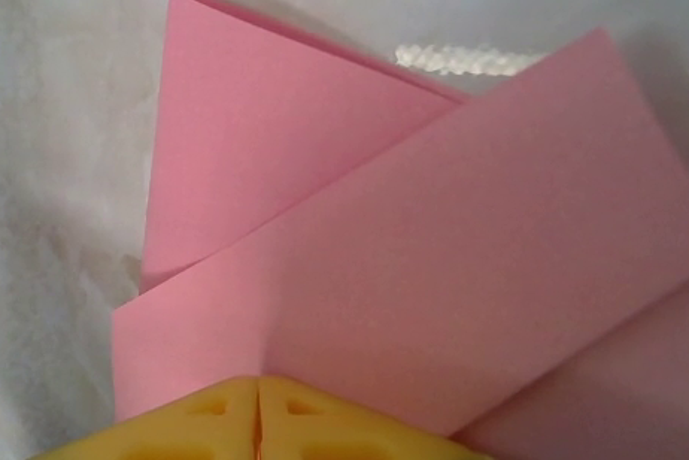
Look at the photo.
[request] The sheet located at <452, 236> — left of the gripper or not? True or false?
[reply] false
